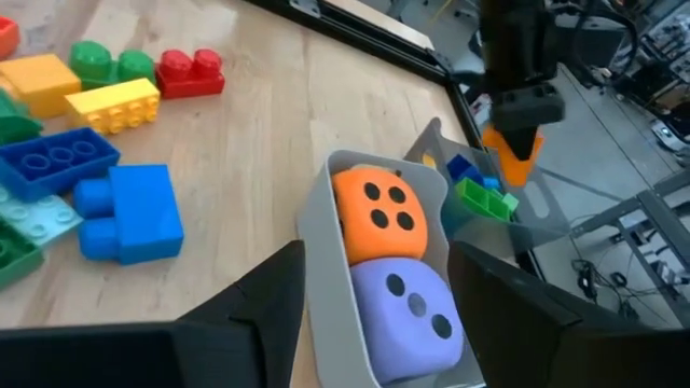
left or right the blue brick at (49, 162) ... left
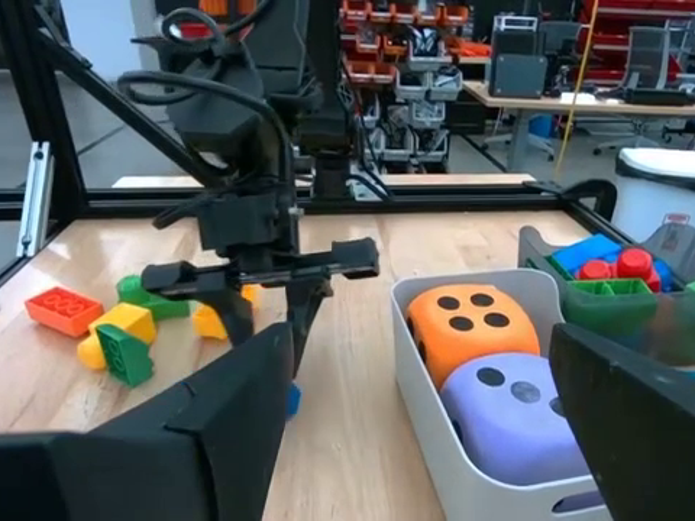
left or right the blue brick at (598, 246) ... right
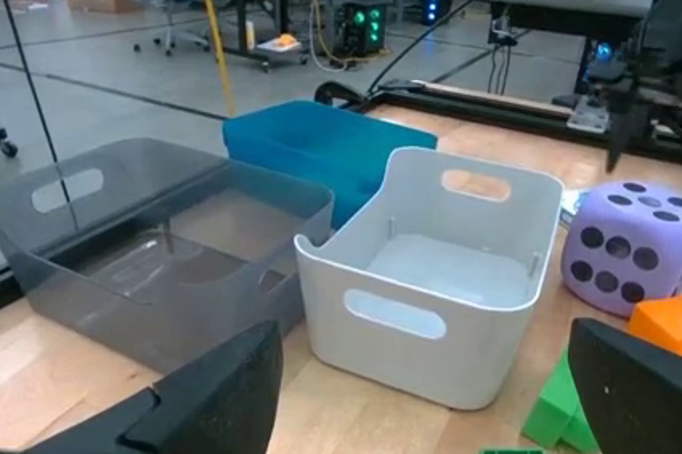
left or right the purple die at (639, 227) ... right
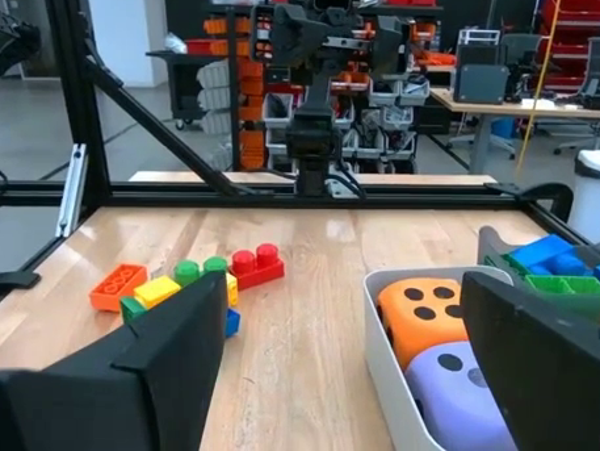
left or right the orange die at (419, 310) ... right
